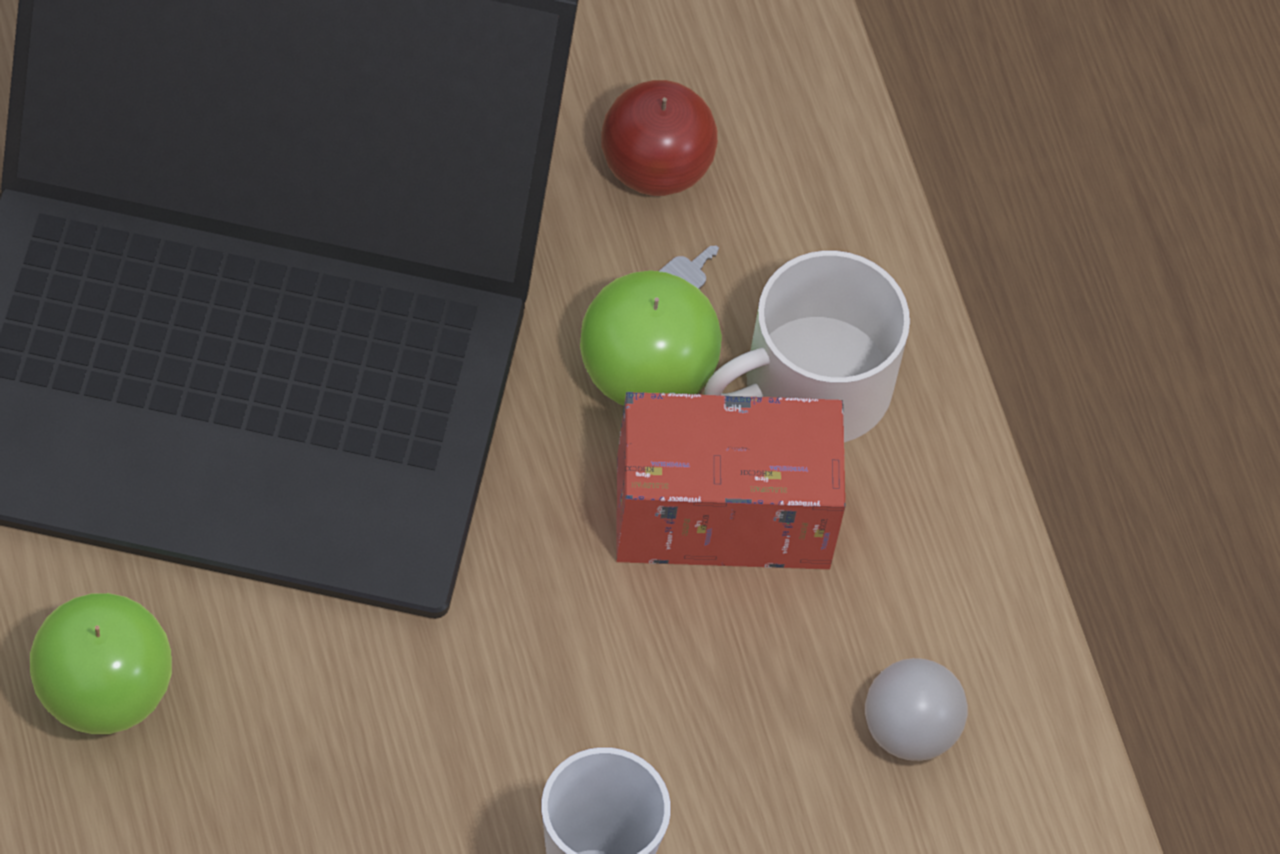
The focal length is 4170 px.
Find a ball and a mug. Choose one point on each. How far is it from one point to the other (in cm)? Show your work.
Ball: at (916, 709), depth ≈ 228.3 cm
Mug: at (826, 338), depth ≈ 244.8 cm
Gap in the image plane ≈ 21.1 cm
Depth gap = 244.8 - 228.3 = 16.5 cm
Distance = √(gap in the image plane² + depth gap²) = √(21.1² + 16.5²) = 26.8 cm
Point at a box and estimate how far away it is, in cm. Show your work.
Position in the image: (730, 480)
Opposite edges: (617, 477), (844, 484)
Apparent size = √((844 - 617)² + (484 - 477)²) = 227 px
Real size ≈ 12.6 cm
Distance = focal length · real size / apparent size = 4170 · 12.6 / 227 = 231.5 cm
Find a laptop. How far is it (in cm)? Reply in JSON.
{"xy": [270, 278], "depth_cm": 243.1}
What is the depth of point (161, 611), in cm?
233.9
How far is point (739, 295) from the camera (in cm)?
246.3
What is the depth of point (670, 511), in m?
2.32
